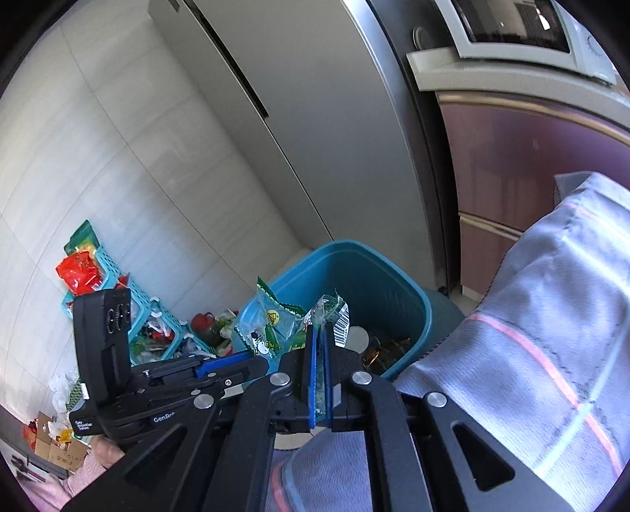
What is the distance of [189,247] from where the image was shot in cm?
111.8

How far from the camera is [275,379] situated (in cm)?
7.9

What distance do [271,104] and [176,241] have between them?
819mm

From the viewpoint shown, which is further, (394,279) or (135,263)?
(135,263)

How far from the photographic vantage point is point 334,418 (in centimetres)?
6.5

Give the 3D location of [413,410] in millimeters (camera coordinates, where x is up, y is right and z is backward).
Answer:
(-48, 33, -69)

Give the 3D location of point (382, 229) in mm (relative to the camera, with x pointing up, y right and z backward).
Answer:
(136, 203, -727)

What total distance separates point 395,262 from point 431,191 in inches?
13.40

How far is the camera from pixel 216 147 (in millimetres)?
994

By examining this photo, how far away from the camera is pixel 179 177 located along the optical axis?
3.137ft

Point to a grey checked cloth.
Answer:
(551, 335)

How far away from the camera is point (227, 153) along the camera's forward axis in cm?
103.7

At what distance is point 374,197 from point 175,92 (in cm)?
104.9

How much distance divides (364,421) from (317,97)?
2.008ft

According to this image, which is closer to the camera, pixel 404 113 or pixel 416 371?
pixel 416 371

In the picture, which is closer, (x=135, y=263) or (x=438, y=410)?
(x=438, y=410)

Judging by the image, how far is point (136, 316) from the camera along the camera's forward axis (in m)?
0.830

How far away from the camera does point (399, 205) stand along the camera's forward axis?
582 millimetres
